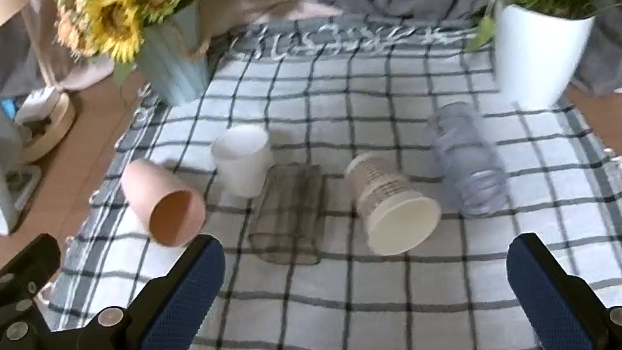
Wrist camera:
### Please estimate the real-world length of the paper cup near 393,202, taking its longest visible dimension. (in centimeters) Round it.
10

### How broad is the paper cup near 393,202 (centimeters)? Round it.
6

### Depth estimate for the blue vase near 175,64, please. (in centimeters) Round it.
51

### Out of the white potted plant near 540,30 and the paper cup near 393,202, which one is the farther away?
white potted plant

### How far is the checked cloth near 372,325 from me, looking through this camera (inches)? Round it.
12

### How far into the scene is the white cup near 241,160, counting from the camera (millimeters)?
374

